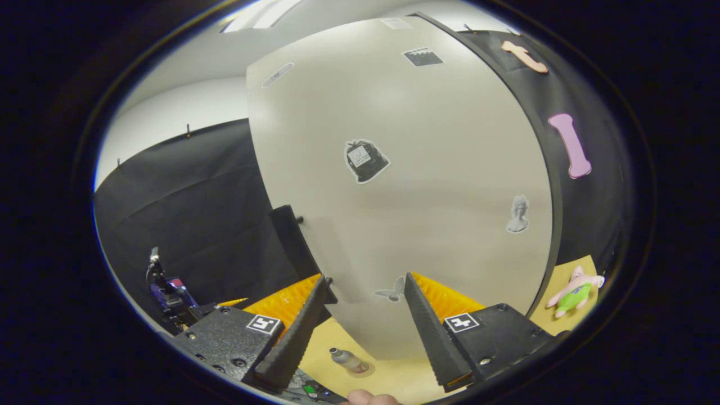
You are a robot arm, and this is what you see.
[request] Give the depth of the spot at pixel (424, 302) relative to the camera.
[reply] 94mm
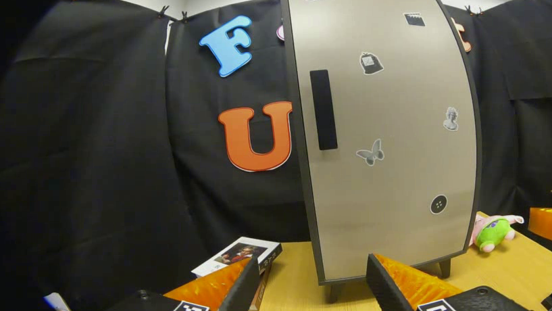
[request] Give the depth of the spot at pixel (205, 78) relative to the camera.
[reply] 888mm
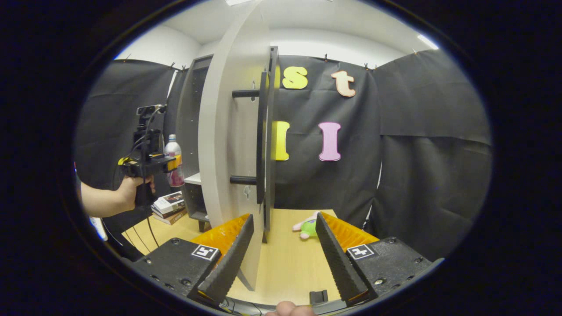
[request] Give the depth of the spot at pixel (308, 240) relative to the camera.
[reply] 520mm
